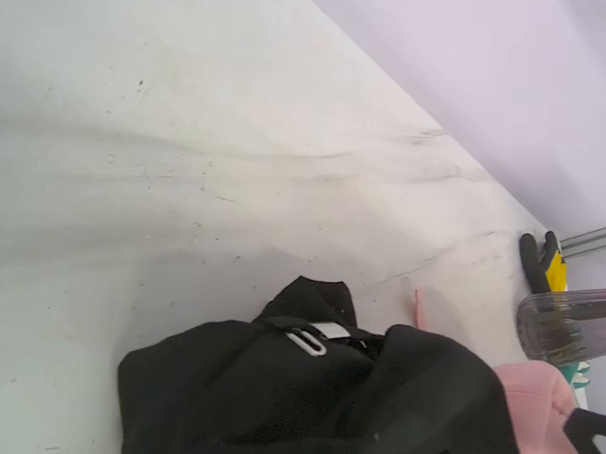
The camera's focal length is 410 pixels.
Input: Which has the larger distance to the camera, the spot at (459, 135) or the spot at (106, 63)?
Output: the spot at (459, 135)
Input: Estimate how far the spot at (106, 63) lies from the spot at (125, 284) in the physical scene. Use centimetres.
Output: ~14.1 centimeters
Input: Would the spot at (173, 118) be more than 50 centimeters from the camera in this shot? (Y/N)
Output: N
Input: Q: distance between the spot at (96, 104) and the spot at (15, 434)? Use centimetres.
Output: ~18.0 centimeters
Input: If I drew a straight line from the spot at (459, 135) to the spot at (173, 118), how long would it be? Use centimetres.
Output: ~47.9 centimeters
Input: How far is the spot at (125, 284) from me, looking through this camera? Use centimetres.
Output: ~25.4 centimeters
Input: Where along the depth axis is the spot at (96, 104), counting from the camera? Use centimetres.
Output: ~27.9 centimeters
